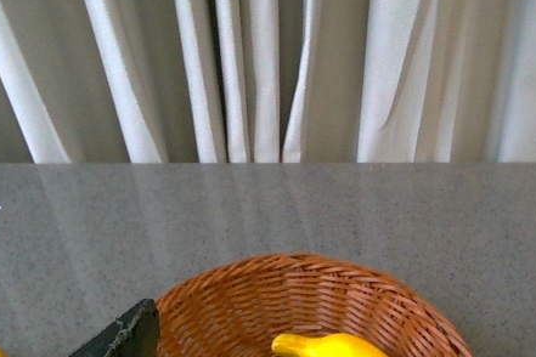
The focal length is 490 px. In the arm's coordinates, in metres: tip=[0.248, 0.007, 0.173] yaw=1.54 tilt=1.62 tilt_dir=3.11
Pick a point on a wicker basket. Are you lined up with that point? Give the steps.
Wicker basket: pixel (332, 281)
Where the gripper would land if lowered straight down: below the picture
Error right in the picture ≈ -0.004 m
Error up in the picture ≈ 0.230 m
Picture right, in the arm's axes = (cos(yaw), sin(yaw)) = (cos(1.54), sin(1.54)) = (0.031, 1.000)
Picture up, in the arm's axes = (-sin(yaw), cos(yaw)) = (-1.000, 0.031)
Move = error right × picture right + error up × picture up = -0.004 × (0.031, 1.000) + 0.230 × (-1.000, 0.031) = (-0.230, 0.003) m
Target = tip + move = (0.248, 0.007) + (-0.230, 0.003) = (0.018, 0.010) m
Distance to move = √((-0.230)² + 0.003²) = 0.230 m
Lined up (within 0.02 m)? 0.230 ≥ 0.02, so no
